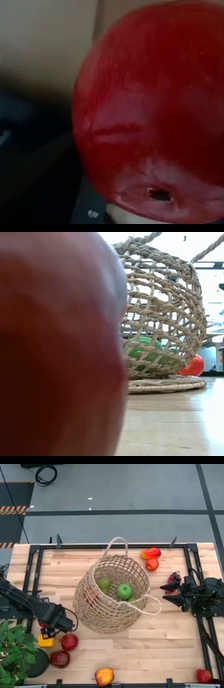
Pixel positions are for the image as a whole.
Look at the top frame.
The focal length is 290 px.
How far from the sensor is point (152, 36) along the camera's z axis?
0.256 feet

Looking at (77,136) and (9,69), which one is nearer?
(77,136)

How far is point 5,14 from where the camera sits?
0.587 feet

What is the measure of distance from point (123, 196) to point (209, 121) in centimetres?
3.7

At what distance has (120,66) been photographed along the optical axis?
3.15 inches

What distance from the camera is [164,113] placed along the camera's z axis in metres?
0.077

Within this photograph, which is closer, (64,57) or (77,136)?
(77,136)

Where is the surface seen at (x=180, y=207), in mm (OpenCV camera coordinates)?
(21, 30, 89)

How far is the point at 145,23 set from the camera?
0.264 feet

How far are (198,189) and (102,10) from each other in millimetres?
111

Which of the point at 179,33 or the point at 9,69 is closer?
the point at 179,33

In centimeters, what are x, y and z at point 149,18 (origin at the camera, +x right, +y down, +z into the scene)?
(1.1, -2.7, 8.1)

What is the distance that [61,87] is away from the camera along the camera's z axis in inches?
8.18

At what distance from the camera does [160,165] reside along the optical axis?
8.1 centimetres

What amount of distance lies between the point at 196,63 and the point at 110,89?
0.025m

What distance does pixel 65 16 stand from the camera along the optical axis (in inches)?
6.53

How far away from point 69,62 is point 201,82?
129 mm

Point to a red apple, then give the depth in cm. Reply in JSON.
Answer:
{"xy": [175, 111], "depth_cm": 7.7}
